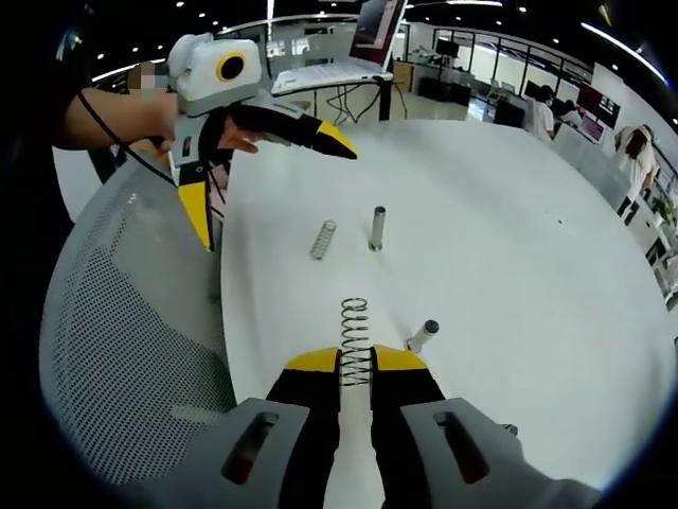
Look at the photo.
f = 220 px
Which lies at a shorter distance from the camera: the spot at pixel (228, 117) or the spot at pixel (527, 172)? Answer: spot at pixel (228, 117)
Am I right that the spot at pixel (236, 231) is closer to the camera than the spot at pixel (159, 259), or not? Yes or no? Answer: No
How far is the spot at pixel (159, 259) to the spot at pixel (341, 195) (cm)? Leave out the unit. Answer: 26.3
Please tell me the depth of the spot at pixel (341, 195) as seen from the camera. (Unit: cm) Leave out the unit. Answer: 33.1
If I'm looking through this camera, how far away is the spot at pixel (465, 224) (cm)? Leave out the unit. Answer: 29.4
